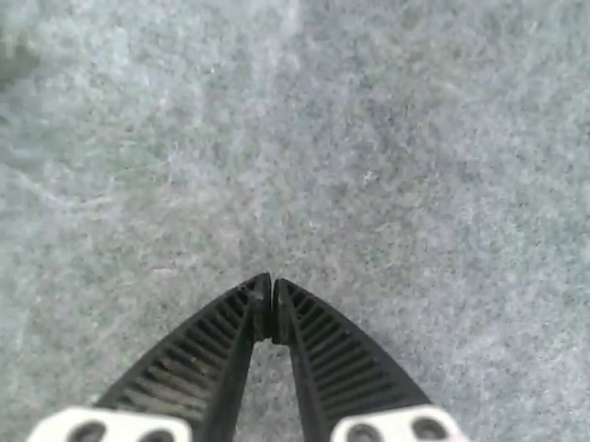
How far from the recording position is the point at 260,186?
0.127 metres

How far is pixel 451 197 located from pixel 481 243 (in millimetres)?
20

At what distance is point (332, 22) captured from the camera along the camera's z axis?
0.129 m

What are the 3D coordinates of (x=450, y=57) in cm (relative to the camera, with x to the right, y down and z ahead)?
(4.9, -5.5, 13.9)

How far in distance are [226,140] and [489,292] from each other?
104 mm

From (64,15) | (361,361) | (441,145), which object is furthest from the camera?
(441,145)

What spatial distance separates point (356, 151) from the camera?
13.4 cm

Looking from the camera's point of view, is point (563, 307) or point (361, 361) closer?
point (361, 361)

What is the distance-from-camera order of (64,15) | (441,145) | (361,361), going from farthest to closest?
(441,145), (64,15), (361,361)

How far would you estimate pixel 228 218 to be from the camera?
125 mm

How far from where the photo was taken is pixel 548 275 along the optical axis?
0.502ft

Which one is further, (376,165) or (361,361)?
(376,165)

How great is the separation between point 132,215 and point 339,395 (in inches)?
2.98

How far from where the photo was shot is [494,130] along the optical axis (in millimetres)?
145

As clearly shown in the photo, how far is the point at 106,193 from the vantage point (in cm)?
11.7

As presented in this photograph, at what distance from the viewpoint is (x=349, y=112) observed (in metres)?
0.132

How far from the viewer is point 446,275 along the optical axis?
143mm

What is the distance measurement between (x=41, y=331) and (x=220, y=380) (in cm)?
6.3

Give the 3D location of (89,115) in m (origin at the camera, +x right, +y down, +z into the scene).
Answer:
(-0.059, -0.029, 0.116)

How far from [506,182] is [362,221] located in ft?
0.181

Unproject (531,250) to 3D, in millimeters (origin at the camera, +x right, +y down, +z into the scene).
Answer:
(82, 11, 151)

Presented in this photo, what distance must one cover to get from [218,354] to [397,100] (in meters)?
0.095
